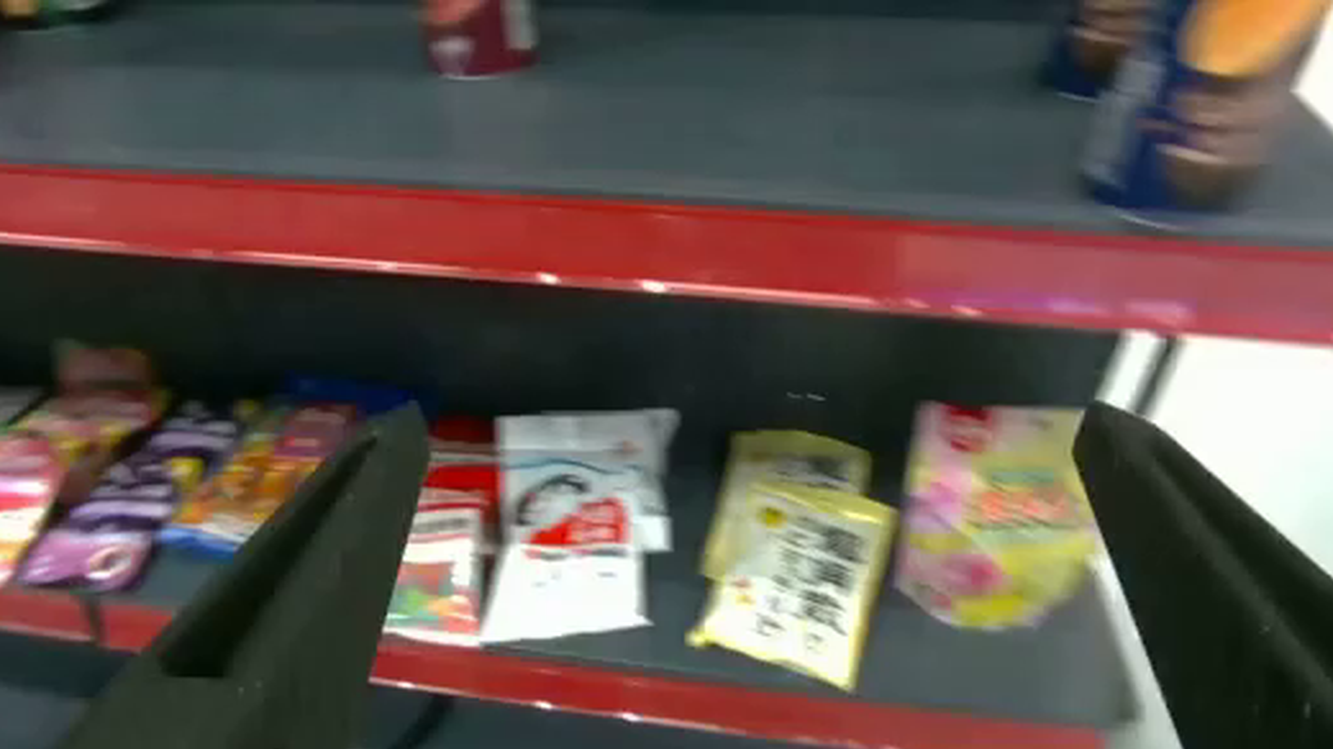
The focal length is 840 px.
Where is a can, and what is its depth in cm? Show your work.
Position in the image: (1200, 98)
Opposite edges: (1126, 62), (1276, 127)
Size in the image = √((1276 − 1126)² + (127 − 62)²) = 163 px
True size ≈ 6.3 cm
Distance = focal length × true size ÷ size in the image = 840 × 6.3 ÷ 163 = 32.5 cm
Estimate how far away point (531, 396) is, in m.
0.908
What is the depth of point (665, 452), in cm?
86.4
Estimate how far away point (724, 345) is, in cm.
82.6
